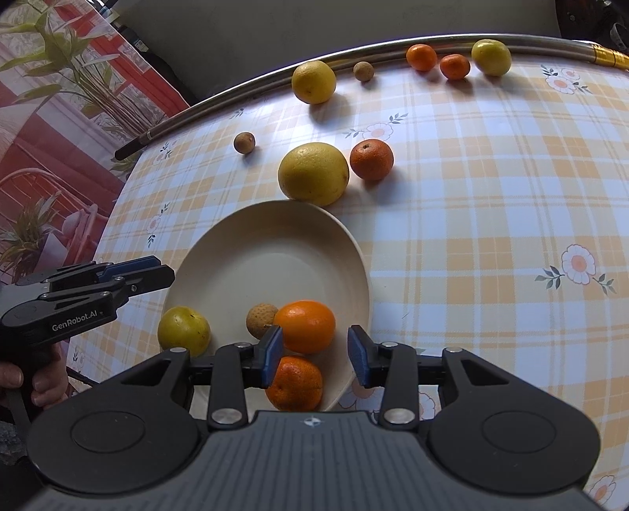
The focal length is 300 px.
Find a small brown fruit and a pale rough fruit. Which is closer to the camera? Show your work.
Small brown fruit: at (245, 140), depth ≈ 32.7 cm
Pale rough fruit: at (260, 316), depth ≈ 18.8 cm
Compare the depths: 18.8 < 32.7
Closer: pale rough fruit
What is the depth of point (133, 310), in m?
0.323
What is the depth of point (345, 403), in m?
0.178
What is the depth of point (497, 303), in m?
0.166
